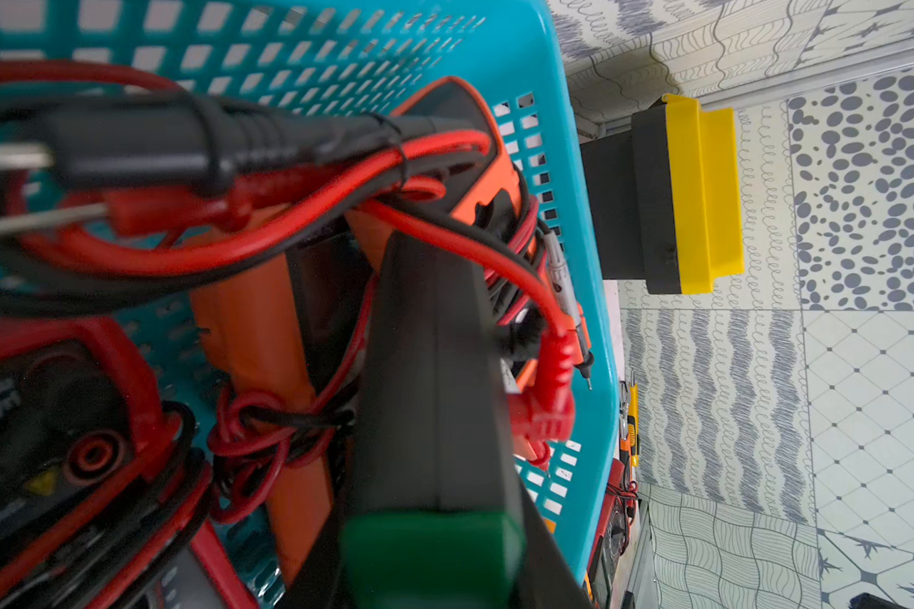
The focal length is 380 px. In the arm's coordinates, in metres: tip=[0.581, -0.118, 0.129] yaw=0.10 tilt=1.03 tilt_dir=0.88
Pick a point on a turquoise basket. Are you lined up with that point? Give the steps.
Turquoise basket: pixel (303, 24)
Where the gripper would land, going straight down: (332, 452)
Error right in the picture ≈ -0.032 m
Error up in the picture ≈ 0.111 m
Picture right, in the arm's axes = (cos(yaw), sin(yaw)) = (cos(0.10), sin(0.10)) = (0.995, 0.100)
Picture up, in the arm's axes = (-sin(yaw), cos(yaw)) = (-0.100, 0.995)
Move = error right * picture right + error up * picture up = -0.032 * (0.995, 0.100) + 0.111 * (-0.100, 0.995) = (-0.043, 0.107) m
New position = tip + move = (0.581, -0.118) + (-0.043, 0.107) = (0.538, -0.011) m
Distance to move = sqrt((-0.043)^2 + 0.107^2) = 0.115 m
Lined up (within 0.02 m)? 0.115 >= 0.02, so no
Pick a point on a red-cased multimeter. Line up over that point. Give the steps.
Red-cased multimeter: pixel (31, 427)
Where the gripper would land, going straight down: (332, 452)
Error right in the picture ≈ -0.070 m
Error up in the picture ≈ 0.018 m
Picture right, in the arm's axes = (cos(yaw), sin(yaw)) = (cos(0.10), sin(0.10)) = (0.995, 0.100)
Picture up, in the arm's axes = (-sin(yaw), cos(yaw)) = (-0.100, 0.995)
Move = error right * picture right + error up * picture up = -0.070 * (0.995, 0.100) + 0.018 * (-0.100, 0.995) = (-0.071, 0.011) m
New position = tip + move = (0.581, -0.118) + (-0.071, 0.011) = (0.510, -0.107) m
Distance to move = sqrt((-0.071)^2 + 0.011^2) = 0.072 m
Lined up before moving (within 0.02 m)? 0.072 >= 0.02, so no
